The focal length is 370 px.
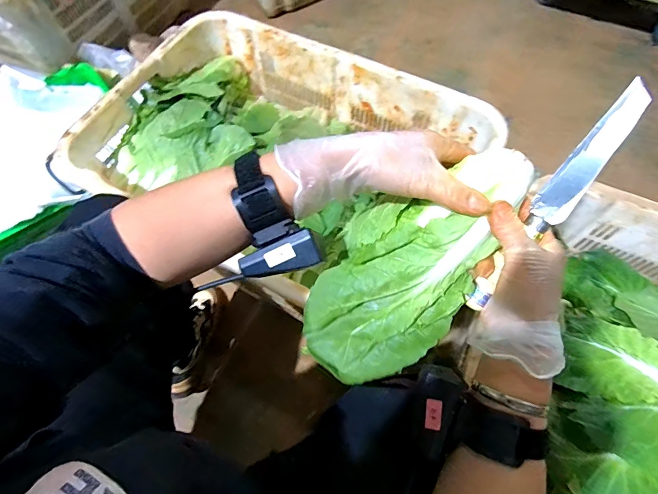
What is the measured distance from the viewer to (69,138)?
631 mm

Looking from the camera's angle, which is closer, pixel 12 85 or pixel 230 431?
pixel 230 431

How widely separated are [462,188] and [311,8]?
1.400 meters

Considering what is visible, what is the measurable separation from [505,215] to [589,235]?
1.568ft

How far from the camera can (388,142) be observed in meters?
0.280

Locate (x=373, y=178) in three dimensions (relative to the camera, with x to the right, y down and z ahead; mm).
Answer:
(34, -53, 281)

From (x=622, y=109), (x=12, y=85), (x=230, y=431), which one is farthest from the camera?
(x=12, y=85)

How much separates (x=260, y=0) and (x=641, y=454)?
1.526 metres

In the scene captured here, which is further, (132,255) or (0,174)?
(0,174)

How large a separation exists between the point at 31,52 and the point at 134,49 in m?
0.274

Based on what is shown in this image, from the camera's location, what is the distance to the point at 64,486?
18.7 centimetres

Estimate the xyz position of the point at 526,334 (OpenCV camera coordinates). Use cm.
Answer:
(14.9, 6.6, 27.6)

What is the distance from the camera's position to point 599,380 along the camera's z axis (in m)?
0.466

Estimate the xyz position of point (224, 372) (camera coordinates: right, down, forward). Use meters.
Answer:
(-0.235, 0.282, 0.818)

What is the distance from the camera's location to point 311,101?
842 mm

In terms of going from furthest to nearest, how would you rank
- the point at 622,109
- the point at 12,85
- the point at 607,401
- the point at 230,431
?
1. the point at 12,85
2. the point at 230,431
3. the point at 607,401
4. the point at 622,109

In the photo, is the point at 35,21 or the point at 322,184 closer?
the point at 322,184

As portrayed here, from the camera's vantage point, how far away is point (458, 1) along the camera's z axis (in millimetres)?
1371

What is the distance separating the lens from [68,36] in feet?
3.352

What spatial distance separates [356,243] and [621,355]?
1.330 feet

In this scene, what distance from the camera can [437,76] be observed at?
1212mm

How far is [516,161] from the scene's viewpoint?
287 mm

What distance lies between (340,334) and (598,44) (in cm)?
152.3
